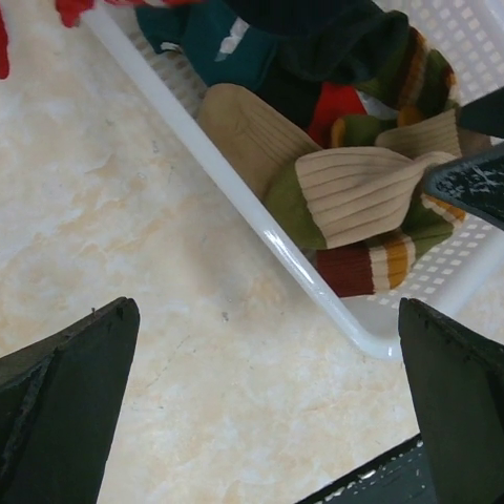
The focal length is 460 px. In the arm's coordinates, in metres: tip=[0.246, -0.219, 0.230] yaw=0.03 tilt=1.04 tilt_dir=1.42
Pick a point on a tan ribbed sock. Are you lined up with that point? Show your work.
Tan ribbed sock: pixel (260, 142)
Spot straight below the gripper: (184, 314)
Offset right in the image ≈ 0.050 m
Offset up in the image ≈ 0.131 m
Image right, in the arm's axes = (cos(yaw), sin(yaw)) = (cos(0.03), sin(0.03)) = (1.000, 0.030)
Image up, in the arm's axes = (-sin(yaw), cos(yaw)) = (-0.030, 1.000)
Move = offset right * image right + offset up * image up = 0.050 * (1.000, 0.030) + 0.131 * (-0.030, 1.000) = (0.046, 0.133) m
Goal = tip + move = (0.246, -0.219) + (0.046, 0.133) = (0.292, -0.086) m
Distance to move = sqrt(0.046^2 + 0.133^2) = 0.141 m
Lined up (within 0.02 m)? 0.141 >= 0.02, so no
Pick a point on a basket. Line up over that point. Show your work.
Basket: pixel (467, 26)
Spot straight below the gripper: (184, 314)
Offset right in the image ≈ 0.204 m
Offset up in the image ≈ 0.225 m
Image right, in the arm's axes = (cos(yaw), sin(yaw)) = (cos(0.03), sin(0.03)) = (1.000, 0.030)
Image up, in the arm's axes = (-sin(yaw), cos(yaw)) = (-0.030, 1.000)
Move = offset right * image right + offset up * image up = 0.204 * (1.000, 0.030) + 0.225 * (-0.030, 1.000) = (0.197, 0.231) m
Goal = tip + move = (0.246, -0.219) + (0.197, 0.231) = (0.443, 0.012) m
Distance to move = sqrt(0.197^2 + 0.231^2) = 0.304 m
Lined up already (within 0.02 m)? 0.304 >= 0.02, so no
